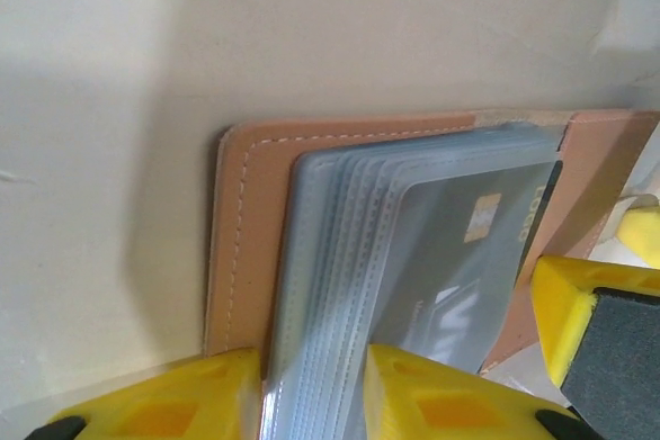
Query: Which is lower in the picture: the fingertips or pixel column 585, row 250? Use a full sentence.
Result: The fingertips are lower in the picture.
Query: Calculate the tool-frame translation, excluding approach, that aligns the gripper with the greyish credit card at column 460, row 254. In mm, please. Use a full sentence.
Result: In the tool frame, pointing the fingers straight at the greyish credit card at column 460, row 254 calls for a shift of 32 mm right and 22 mm up.
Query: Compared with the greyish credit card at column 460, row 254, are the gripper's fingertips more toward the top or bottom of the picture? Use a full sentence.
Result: The gripper's fingertips are closer to the bottom edge than the greyish credit card at column 460, row 254.
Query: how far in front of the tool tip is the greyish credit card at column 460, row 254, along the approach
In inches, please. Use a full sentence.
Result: For the fingertips to be even with the greyish credit card at column 460, row 254, the arm must advance 0.4 in.
